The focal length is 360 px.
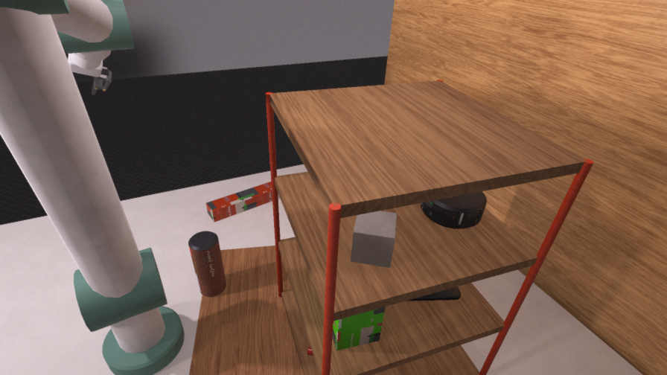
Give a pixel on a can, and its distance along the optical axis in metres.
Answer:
(208, 263), 0.673 metres

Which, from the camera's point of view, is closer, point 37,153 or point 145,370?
point 37,153

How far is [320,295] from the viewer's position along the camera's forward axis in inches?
15.38

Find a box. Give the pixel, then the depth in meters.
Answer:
[240, 202], 0.939 meters

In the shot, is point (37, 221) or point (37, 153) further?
point (37, 221)

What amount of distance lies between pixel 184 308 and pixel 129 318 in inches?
6.57

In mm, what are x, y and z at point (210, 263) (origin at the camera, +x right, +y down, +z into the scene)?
(-230, 141, 676)

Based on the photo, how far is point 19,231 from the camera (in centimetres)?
86.4

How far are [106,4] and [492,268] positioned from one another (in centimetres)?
69.3

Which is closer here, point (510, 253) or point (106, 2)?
point (510, 253)

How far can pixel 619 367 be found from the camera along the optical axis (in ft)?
2.091

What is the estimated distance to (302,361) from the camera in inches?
23.96

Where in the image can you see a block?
(374, 238)

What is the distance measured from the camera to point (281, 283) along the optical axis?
71.2 cm

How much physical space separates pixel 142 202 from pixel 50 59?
2.446 feet

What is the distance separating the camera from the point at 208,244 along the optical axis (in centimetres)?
66.1

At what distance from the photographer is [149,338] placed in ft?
1.916

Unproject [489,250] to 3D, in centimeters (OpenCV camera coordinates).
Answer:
(19.6, 7.9, 45.5)

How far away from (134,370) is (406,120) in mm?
561

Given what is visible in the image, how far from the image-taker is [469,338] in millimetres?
509
